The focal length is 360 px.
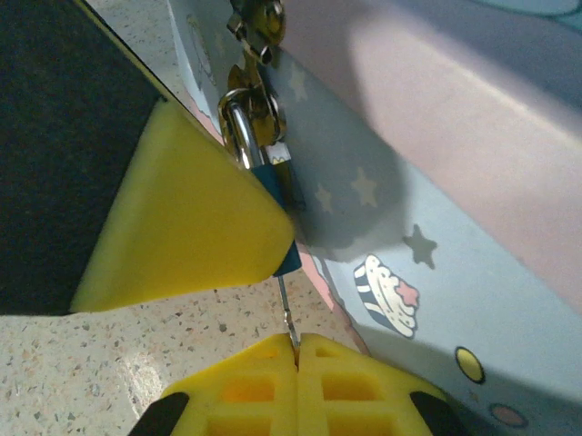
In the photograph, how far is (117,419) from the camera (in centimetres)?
14.6

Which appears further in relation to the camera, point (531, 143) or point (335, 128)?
point (335, 128)

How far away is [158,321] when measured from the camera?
0.528 ft

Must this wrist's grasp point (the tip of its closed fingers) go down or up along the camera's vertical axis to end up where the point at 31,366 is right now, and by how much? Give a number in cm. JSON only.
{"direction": "down", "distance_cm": 3.4}

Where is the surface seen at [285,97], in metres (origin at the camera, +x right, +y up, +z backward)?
(-0.002, 0.026, -0.075)

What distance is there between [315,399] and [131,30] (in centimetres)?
31.0

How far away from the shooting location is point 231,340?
5.86 inches

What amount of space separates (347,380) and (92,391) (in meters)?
0.134

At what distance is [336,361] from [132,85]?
0.064m

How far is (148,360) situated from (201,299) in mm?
34

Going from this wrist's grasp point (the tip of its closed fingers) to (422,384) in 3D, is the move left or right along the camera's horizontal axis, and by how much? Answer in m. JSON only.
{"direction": "right", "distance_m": 0.023}

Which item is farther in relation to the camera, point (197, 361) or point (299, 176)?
point (197, 361)

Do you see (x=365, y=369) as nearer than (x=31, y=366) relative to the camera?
Yes

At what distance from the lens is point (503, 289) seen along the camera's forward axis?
0.044 m

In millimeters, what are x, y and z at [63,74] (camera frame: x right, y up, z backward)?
(-29, 19, -45)

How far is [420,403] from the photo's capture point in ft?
0.197

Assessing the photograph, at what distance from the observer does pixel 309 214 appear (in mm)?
86

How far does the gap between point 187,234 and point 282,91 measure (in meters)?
0.037

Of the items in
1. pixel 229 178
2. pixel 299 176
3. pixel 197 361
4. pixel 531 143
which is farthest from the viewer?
pixel 197 361

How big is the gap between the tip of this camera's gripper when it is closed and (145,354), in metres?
0.094

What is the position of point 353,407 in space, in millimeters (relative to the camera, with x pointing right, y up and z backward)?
(10, -31, -60)

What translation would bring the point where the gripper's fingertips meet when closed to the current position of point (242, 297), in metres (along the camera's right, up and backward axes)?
(-0.023, 0.001, -0.063)

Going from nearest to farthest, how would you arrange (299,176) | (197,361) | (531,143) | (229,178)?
(531,143), (229,178), (299,176), (197,361)

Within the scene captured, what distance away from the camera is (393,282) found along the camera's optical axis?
65 millimetres

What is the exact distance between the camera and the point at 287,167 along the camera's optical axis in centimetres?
8.5

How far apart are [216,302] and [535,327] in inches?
5.23

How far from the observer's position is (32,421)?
0.505 ft
